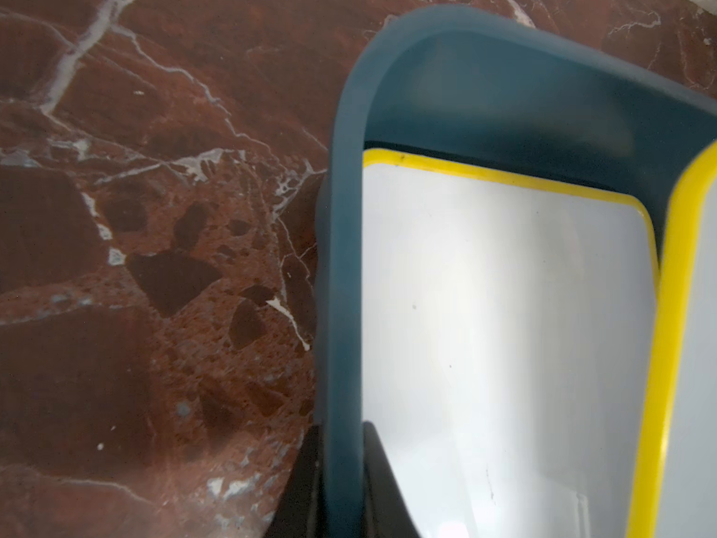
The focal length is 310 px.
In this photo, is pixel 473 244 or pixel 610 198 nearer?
pixel 473 244

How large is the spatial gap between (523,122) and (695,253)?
74 mm

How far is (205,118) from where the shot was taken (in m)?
0.128

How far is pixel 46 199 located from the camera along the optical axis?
0.338 ft

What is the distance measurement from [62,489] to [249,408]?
0.062 metres

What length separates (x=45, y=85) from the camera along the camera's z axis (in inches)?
4.16

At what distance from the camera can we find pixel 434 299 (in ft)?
0.444

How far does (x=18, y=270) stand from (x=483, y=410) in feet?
0.595

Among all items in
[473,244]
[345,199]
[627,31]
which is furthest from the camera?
[627,31]

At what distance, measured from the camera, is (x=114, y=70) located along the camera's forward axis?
4.55 inches

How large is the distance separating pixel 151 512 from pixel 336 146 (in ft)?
0.435

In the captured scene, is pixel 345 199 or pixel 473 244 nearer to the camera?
pixel 345 199

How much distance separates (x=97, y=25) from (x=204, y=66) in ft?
0.130

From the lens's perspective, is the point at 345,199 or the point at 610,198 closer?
the point at 345,199

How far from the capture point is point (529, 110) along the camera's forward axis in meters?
0.136

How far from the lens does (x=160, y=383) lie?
4.44 inches

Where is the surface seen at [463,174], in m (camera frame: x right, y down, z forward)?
(0.047, -0.040, 0.147)

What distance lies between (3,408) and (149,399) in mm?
42

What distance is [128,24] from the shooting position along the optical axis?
0.391ft

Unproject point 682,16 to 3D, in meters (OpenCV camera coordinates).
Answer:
(0.311, -0.229, 0.323)

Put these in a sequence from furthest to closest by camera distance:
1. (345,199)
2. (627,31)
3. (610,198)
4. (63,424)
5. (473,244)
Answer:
(627,31) → (610,198) → (473,244) → (63,424) → (345,199)

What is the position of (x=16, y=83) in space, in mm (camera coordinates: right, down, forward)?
(-123, -62, 102)

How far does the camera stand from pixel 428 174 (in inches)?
5.55
